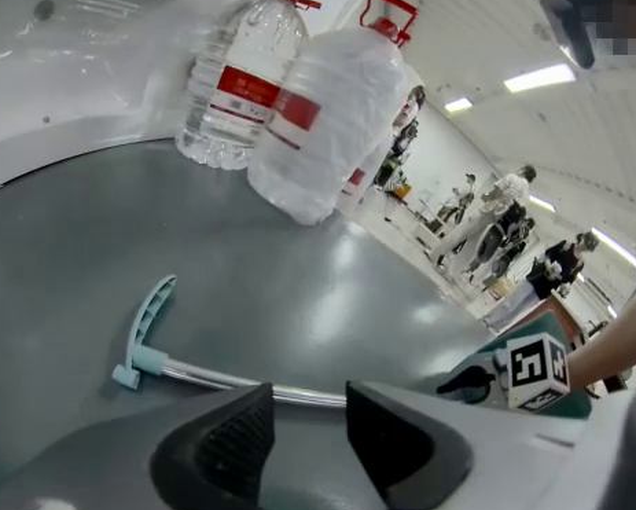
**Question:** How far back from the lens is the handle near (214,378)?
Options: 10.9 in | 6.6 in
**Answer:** 6.6 in

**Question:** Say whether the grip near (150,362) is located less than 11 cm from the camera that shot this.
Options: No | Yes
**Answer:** No

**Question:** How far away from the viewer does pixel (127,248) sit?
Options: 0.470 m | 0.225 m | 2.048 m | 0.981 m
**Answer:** 0.225 m

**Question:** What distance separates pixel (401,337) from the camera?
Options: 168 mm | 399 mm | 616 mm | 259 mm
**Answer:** 399 mm

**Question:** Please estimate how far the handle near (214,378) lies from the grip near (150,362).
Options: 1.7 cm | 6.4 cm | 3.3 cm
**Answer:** 6.4 cm

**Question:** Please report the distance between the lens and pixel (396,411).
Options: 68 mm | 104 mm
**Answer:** 68 mm

